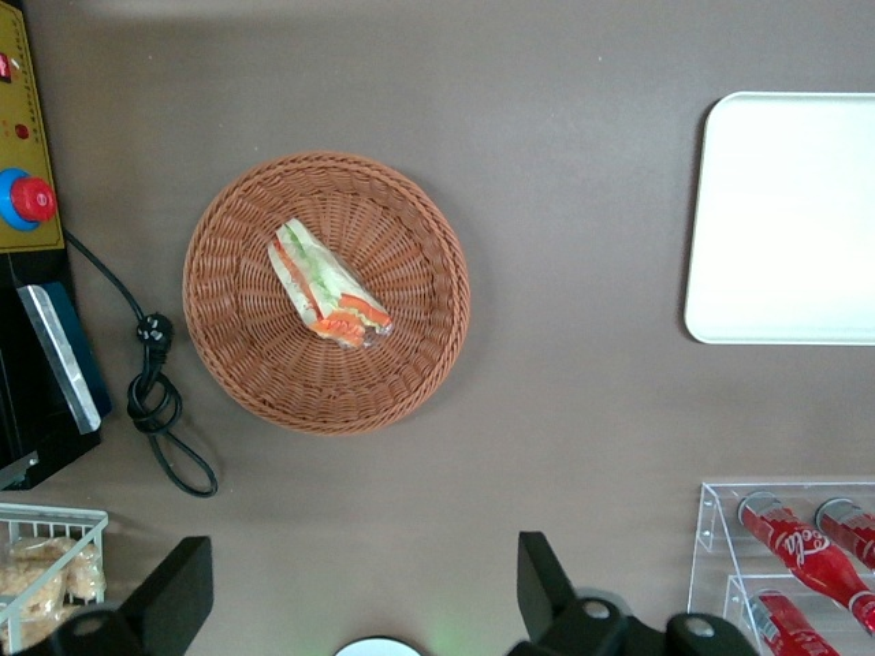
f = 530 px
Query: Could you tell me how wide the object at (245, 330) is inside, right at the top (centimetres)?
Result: 27.5 centimeters
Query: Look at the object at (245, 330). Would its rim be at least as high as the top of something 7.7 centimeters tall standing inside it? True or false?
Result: false
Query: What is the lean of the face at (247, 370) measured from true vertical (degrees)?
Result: 39°
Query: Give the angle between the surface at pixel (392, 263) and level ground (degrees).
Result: 1°
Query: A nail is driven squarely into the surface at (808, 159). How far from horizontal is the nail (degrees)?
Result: 90°
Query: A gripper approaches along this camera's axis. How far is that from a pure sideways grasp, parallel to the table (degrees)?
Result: 79°
